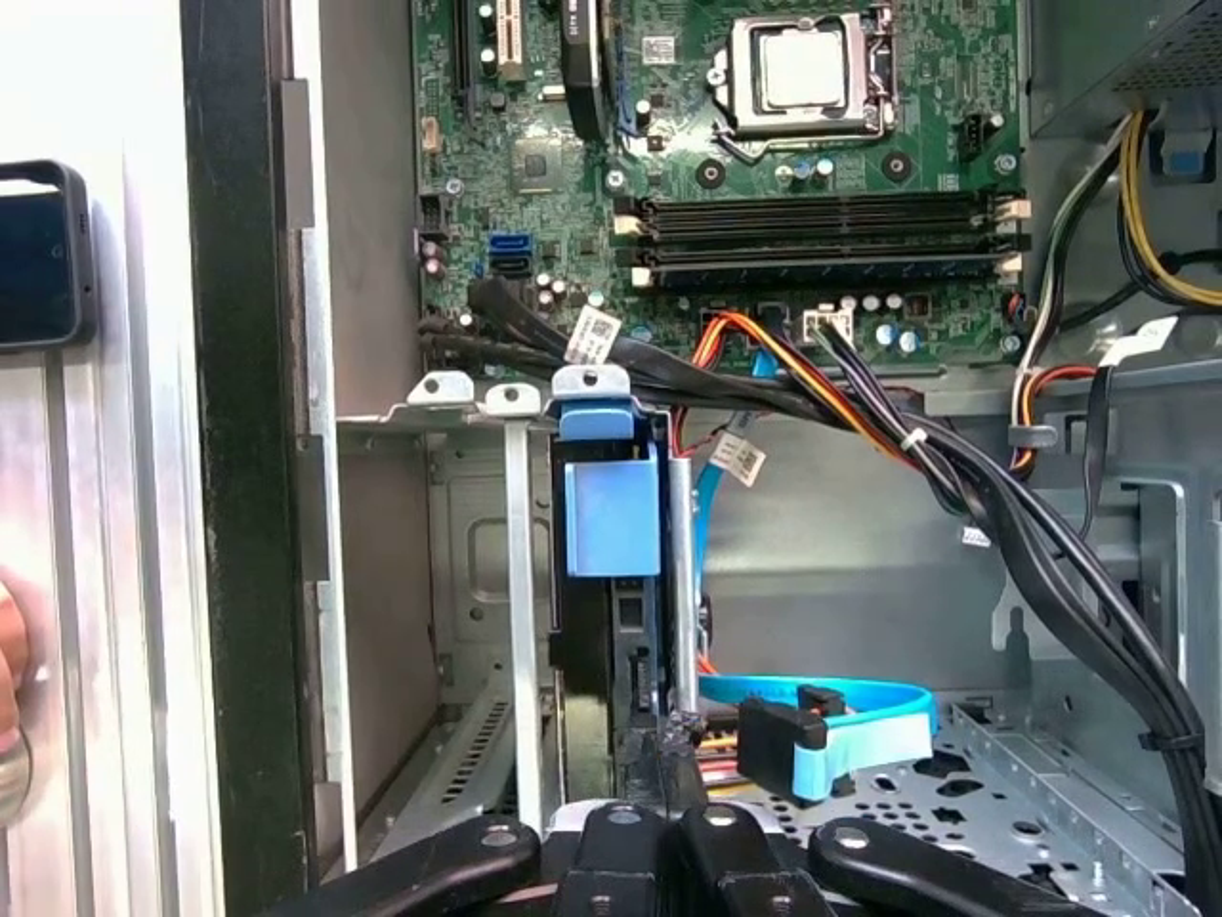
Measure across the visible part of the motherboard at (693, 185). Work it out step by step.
Physical size ≈ 24.5 cm
Endpoints: (419, 185), (1022, 185)
Size in the image = 1022 - 419 = 603 px
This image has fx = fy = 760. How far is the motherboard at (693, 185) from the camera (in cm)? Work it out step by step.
Distance from the camera = focal length * physical size / size in the image = 760 * 24.5 / 603 = 30.9 cm
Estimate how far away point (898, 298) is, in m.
0.297
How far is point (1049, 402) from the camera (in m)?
0.282
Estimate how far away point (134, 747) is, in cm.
34.0
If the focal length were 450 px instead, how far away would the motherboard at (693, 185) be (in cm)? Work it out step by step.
Distance from the camera = focal length * physical size / size in the image = 450 * 24.5 / 603 = 18.3 cm
